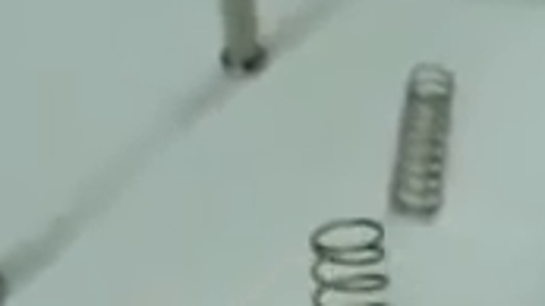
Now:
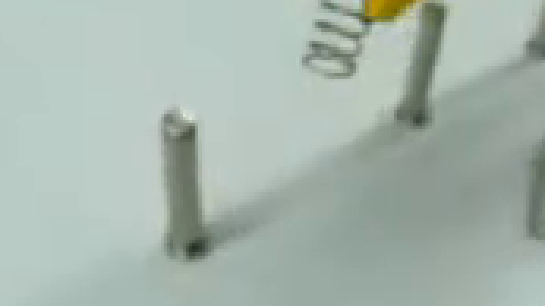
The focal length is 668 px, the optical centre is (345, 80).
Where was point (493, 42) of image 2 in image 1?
out of view
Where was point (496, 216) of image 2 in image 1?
[349, 184]
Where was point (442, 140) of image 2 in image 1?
[281, 86]
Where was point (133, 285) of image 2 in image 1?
out of view
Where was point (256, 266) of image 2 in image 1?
[61, 301]
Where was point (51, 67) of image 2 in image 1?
out of view
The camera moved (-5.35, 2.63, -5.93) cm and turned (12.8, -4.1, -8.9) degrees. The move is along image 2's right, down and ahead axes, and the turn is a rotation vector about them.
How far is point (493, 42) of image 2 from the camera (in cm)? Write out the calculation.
Same point in image 1: out of view, so can't triangulate
Depth by eye: about 36.8 cm
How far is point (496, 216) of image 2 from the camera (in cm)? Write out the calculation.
Same point in image 1: (349, 184)
Lens distortion: small
With the camera's turn undone = (349, 184) rotated by (-12.8, 4.1, 8.9) degrees = (369, 348)
Shift in y = 348 - 216 = 132 px
Pixels from centre = 348 - 80 = 268 px
Depth = (focal length * move down - pixels from centre * move ahead) / shift = (668 * 2.63 - 268 * (-5.93)) / 132 = (1756.84 - (-1589.24)) / 132 = 3346.08 / 132 = 25.3 cm
